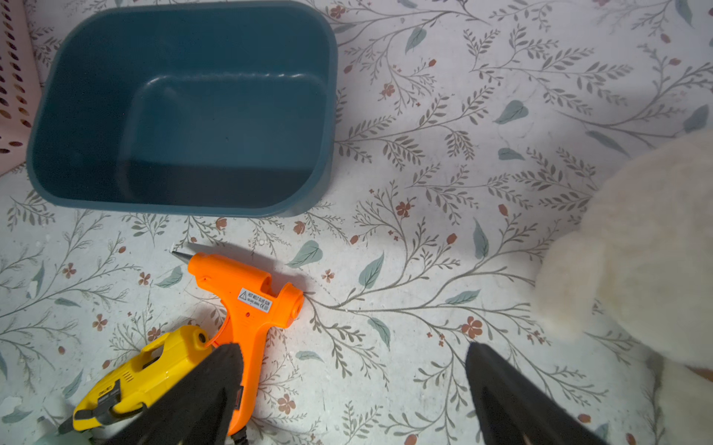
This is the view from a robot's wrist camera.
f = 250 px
1. Would a person carrying the orange glue gun at (258, 309) over to the white plush dog at (635, 260) have to move it toward the right or the left side of the photo?
right
2. quick depth q: does the orange glue gun at (258, 309) need to go farther from the cam or closer to the cam to get to the white plush dog at (635, 260)?
closer
